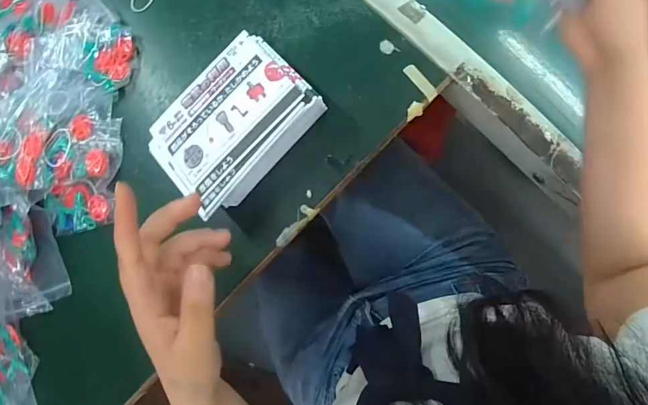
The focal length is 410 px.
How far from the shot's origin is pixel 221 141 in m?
0.34

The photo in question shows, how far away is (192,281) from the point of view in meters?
0.23

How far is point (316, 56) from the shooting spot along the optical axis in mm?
395

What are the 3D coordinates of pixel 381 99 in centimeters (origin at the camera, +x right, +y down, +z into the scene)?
(5.3, -9.8, 38.0)

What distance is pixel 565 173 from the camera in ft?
1.17

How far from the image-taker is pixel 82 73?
400 mm

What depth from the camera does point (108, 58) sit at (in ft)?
1.34

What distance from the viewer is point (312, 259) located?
701mm

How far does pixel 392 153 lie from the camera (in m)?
0.59

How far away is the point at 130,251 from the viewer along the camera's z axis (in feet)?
0.70
